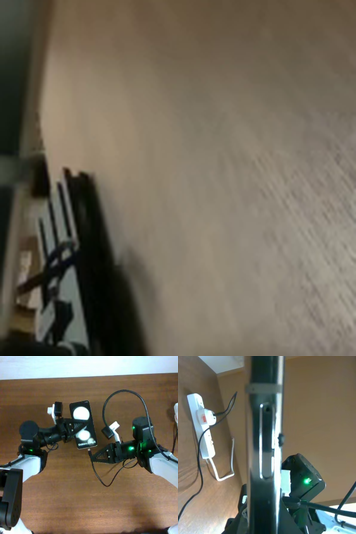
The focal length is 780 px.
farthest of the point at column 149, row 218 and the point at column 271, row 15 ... The point at column 149, row 218.
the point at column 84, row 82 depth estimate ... 66 cm.
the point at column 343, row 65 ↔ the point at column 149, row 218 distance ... 17 cm.
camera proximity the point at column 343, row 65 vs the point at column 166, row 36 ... The point at column 343, row 65.
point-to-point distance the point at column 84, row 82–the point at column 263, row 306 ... 34 cm.
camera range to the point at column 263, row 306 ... 38 cm.
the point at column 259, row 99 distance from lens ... 42 cm.
